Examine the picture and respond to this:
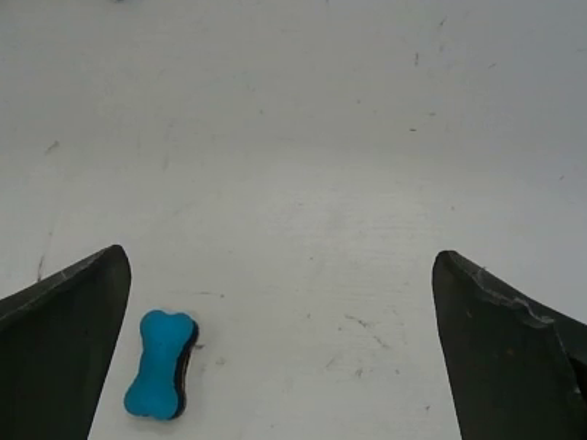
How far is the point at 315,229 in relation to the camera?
44.5 cm

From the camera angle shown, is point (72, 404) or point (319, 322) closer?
point (72, 404)

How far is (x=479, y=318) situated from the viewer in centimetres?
11.3

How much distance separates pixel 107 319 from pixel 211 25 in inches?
17.12

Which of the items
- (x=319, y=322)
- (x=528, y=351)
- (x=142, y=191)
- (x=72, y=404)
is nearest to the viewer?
(x=528, y=351)

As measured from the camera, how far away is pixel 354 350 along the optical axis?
0.412 metres

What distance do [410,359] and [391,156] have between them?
0.159 m

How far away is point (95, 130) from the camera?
19.51 inches

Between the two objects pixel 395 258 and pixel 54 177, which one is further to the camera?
pixel 54 177

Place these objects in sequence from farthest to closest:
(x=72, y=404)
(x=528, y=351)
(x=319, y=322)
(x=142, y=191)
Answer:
(x=142, y=191) > (x=319, y=322) > (x=72, y=404) > (x=528, y=351)

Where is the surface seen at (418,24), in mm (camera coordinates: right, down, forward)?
(112, -175, 499)

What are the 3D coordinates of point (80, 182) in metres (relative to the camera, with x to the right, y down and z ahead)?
(-0.178, -0.031, 0.480)

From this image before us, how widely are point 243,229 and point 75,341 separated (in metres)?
0.333

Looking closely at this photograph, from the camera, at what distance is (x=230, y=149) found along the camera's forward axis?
0.476m

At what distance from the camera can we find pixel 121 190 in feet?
1.553

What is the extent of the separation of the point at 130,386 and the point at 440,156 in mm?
290

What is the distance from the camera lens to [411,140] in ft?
1.517

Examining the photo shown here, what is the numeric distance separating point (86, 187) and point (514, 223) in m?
0.345

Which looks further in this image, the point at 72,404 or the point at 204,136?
the point at 204,136

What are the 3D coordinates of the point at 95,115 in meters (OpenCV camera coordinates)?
(-0.174, -0.092, 0.501)

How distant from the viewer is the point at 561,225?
426mm

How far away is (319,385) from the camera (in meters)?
0.406

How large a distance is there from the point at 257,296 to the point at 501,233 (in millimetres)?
191
